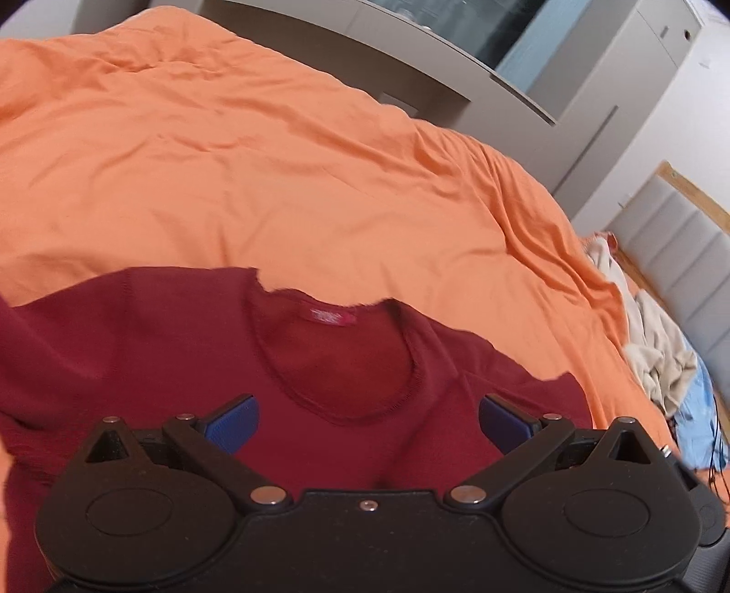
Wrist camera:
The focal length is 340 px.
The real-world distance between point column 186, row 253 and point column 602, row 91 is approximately 2.154 meters.
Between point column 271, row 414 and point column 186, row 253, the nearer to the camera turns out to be point column 271, row 414.
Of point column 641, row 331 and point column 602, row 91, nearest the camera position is point column 641, row 331.
